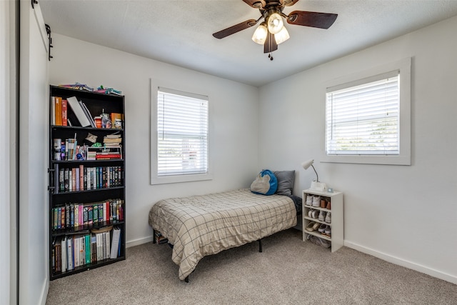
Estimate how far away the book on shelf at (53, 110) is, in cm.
210.2
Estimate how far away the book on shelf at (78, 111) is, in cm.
226.2
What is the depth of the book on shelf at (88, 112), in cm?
231.5
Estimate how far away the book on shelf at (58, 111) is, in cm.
214.0
